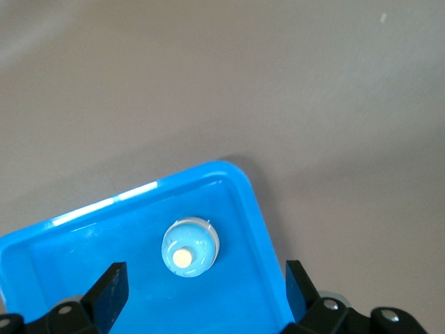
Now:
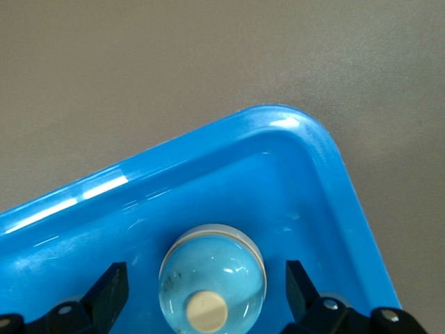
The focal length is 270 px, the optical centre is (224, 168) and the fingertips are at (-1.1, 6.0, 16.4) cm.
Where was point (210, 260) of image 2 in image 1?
[188, 235]
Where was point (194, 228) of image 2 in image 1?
[183, 219]
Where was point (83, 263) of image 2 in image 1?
[124, 233]
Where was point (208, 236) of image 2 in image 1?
[188, 224]
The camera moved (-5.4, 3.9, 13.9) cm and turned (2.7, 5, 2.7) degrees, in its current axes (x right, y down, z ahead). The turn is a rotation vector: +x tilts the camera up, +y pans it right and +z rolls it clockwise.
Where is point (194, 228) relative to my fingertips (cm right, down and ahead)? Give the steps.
In image 1: (183, 219)
Lens distortion: small
Without the rotation = (183, 219) rotated by (-2.7, -5, -2.7) degrees = (161, 236)
Shift in x = 161 - 194 = -33 px
Pixels from centre = 161 - 224 = -63 px
Depth = (focal length * move right - pixels from centre * move ahead) / shift = (270 * (-5.4) - (-63) * 13.9) / (-33) = (-1458 - (-875.7)) / (-33) = -582.3 / (-33) = 17.6 cm
Right of the camera = (x - centre x) * depth / focal length = (194 - 224) * 17.6 / 270 = -2.0 cm
Down from the camera = (y - centre y) * depth / focal length = (228 - 168) * 17.6 / 270 = 3.9 cm
Offset = (right, down, depth) - fingertips = (-2.0, 3.9, 17.6) - (-1.1, 6.0, 16.4) = (-0.9, -2.1, 1.2) cm
Would the fingertips close on that exact spot? no
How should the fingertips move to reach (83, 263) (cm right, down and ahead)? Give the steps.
In image 1: (124, 233)
Lens distortion: small, but the parallax is too slight for a reliable depth
Estimated depth: about 17.6 cm
Right of the camera: about -9.3 cm
Down from the camera: about 6.3 cm
Offset = (right, down, depth) - fingertips = (-9.3, 6.3, 17.6) - (-1.1, 6.0, 16.4) = (-8.2, 0.3, 1.2) cm
Would the fingertips close on that exact spot? no
